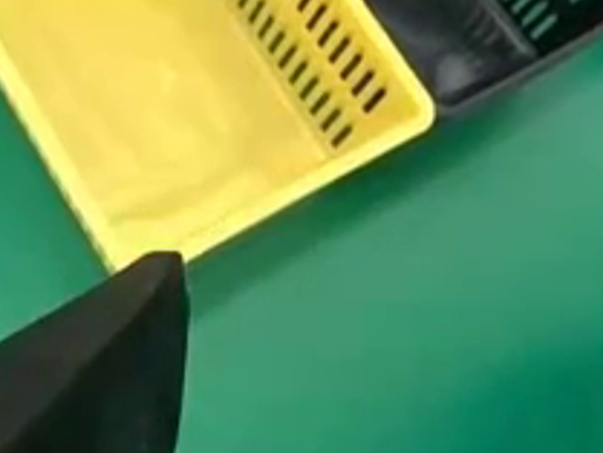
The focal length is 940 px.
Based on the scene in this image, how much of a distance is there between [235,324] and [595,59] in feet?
0.69

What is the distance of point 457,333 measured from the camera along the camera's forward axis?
1.080ft

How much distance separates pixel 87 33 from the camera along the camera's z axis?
12.67 inches

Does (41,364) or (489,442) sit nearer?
(41,364)

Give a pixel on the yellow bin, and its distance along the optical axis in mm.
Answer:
[151, 36], 329 mm

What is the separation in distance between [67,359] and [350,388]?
0.780 feet

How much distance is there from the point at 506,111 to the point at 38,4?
0.18 metres

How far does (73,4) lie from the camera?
0.32 m

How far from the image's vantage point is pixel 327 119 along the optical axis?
32.6 centimetres

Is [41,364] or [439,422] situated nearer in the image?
[41,364]

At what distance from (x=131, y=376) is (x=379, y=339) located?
0.24 m

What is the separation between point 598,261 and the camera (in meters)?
0.36

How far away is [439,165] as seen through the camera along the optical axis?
0.36 m

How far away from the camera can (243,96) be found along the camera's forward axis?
1.093ft

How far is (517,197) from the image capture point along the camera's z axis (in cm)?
36.1

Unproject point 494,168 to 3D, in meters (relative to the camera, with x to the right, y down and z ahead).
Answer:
(0.076, -0.023, 0.363)

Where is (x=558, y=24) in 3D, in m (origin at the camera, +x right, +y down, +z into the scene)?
(0.104, -0.082, 0.371)
